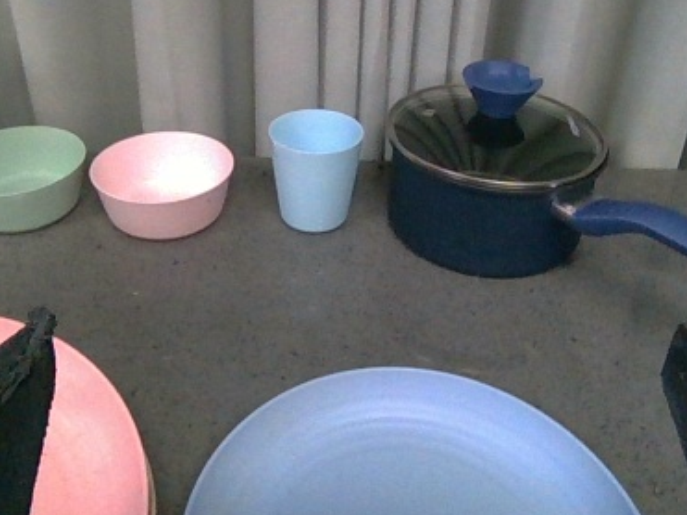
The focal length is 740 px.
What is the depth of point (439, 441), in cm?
41.6
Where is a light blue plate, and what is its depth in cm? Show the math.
Location: (421, 504)
Endpoints: (193, 490), (624, 490)
Size in pixels = 624 - 193 = 431 px
Real size ~ 21.4 cm
Distance from the camera = focal length * real size / size in pixels = 740 * 21.4 / 431 = 36.7 cm
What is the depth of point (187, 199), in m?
0.57
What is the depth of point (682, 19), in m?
0.62
